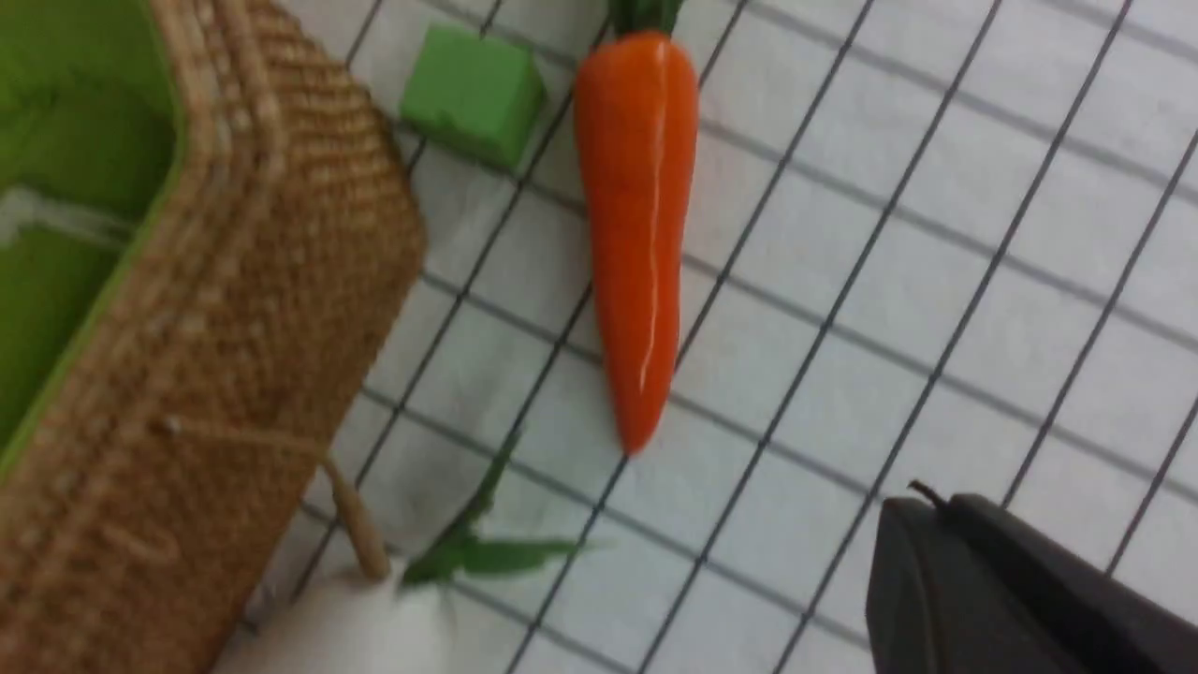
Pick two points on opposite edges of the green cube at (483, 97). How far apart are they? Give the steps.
Real span ≈ 4.6 cm
Endpoints: (414, 71), (535, 117)
Span in the image = √((535 - 414)² + (117 - 71)²) = 129 px
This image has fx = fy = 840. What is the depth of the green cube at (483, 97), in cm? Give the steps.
Distance from the camera = focal length × real span / span in the image = 840 × 4.6 / 129 = 30.0 cm
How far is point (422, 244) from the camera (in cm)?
31.1
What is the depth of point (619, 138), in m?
0.277
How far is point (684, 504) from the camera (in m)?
0.301
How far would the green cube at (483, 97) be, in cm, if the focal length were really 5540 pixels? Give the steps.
Distance from the camera = focal length × real span / span in the image = 5540 × 4.6 / 129 = 197.6 cm
